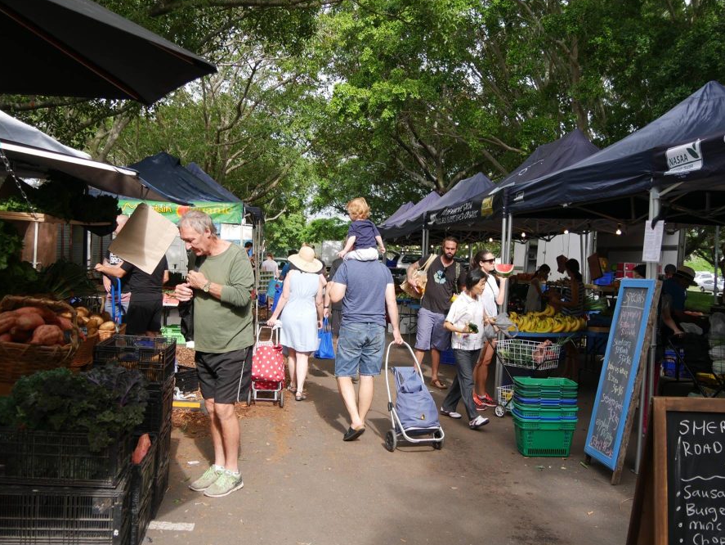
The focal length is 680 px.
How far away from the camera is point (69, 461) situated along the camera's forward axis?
349 cm

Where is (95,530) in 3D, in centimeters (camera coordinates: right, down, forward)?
(-142, 137, 352)

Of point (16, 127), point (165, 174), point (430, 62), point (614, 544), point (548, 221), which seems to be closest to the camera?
point (614, 544)

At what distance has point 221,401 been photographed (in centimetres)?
503

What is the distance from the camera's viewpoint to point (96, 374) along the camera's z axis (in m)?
3.76

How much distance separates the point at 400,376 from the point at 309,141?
90.5 ft

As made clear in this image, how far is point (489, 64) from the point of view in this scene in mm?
23327

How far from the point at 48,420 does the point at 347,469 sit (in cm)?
316

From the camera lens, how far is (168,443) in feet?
17.2

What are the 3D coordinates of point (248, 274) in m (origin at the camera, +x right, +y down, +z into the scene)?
(-0.86, 0.02, 5.12)

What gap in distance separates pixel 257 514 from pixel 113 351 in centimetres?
161

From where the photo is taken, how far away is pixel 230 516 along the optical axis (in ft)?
15.7

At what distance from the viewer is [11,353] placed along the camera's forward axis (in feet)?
13.3

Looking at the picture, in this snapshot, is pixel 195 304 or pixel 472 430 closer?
pixel 195 304

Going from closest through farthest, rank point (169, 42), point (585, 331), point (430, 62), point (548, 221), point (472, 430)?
1. point (169, 42)
2. point (472, 430)
3. point (585, 331)
4. point (548, 221)
5. point (430, 62)

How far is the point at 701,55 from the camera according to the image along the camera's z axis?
14985 millimetres

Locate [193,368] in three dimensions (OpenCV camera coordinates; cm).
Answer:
(-198, 113, 786)

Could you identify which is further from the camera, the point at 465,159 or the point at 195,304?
the point at 465,159

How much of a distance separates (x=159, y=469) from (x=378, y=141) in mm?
21110

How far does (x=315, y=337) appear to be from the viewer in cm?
861

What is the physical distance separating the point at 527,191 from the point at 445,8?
5.51 meters

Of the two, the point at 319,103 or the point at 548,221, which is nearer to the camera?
the point at 548,221

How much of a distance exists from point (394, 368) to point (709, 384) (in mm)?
4018
